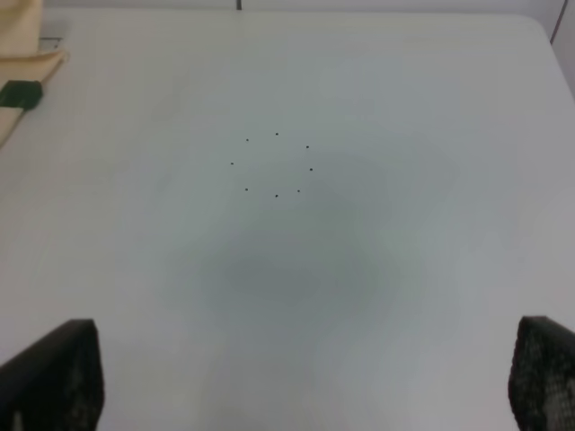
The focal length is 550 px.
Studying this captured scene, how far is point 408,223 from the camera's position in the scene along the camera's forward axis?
0.457 metres

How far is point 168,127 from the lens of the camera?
1.763ft

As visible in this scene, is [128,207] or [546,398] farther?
[128,207]

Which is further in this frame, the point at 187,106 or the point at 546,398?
the point at 187,106

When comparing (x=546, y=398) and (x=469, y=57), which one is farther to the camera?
(x=469, y=57)

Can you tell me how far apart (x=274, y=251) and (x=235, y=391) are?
0.118 meters

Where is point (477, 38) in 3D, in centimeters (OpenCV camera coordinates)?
(21.9, -20.8, 64.4)

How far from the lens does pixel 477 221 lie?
458mm

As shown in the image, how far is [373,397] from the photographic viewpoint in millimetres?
357

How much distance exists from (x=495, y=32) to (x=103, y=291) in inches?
20.78

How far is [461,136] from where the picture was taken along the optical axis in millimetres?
530

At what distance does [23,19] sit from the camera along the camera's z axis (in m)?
0.593

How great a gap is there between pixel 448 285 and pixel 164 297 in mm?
213

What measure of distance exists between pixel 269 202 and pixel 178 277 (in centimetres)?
10.3

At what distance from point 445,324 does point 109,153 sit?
0.333 metres

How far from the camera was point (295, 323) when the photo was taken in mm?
393

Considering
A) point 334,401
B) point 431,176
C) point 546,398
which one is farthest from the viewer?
point 431,176

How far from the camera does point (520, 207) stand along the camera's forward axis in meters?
0.469

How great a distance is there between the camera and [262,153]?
0.512 m

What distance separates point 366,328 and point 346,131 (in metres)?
0.217

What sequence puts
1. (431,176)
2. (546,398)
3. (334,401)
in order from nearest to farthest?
1. (546,398)
2. (334,401)
3. (431,176)

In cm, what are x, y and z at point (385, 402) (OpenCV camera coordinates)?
(6.2, 12.0, 35.5)

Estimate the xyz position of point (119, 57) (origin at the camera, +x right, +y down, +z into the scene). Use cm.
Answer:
(-19.0, -17.7, 61.4)
